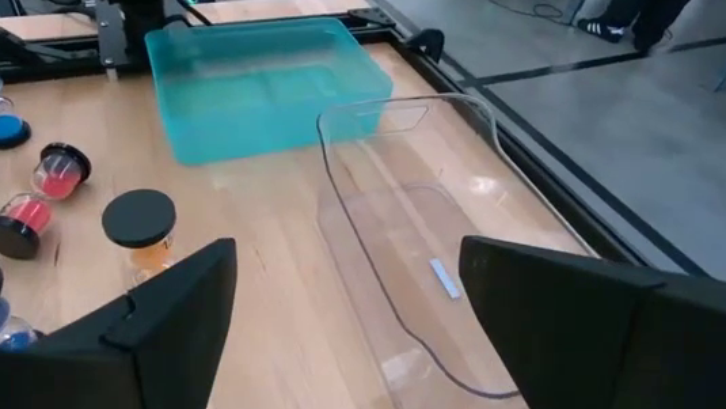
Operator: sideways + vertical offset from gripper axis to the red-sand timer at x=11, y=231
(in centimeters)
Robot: It's 24.9 centimeters left and 10.3 centimeters down.
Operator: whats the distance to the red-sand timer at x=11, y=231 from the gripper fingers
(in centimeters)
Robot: Estimated at 34.5 centimeters.
